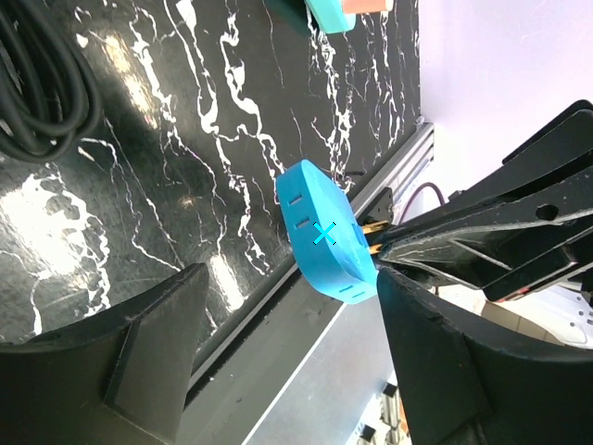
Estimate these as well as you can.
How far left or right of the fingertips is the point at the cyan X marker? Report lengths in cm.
right by 1.3 centimetres
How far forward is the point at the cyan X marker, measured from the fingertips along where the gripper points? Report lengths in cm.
1.0 centimetres
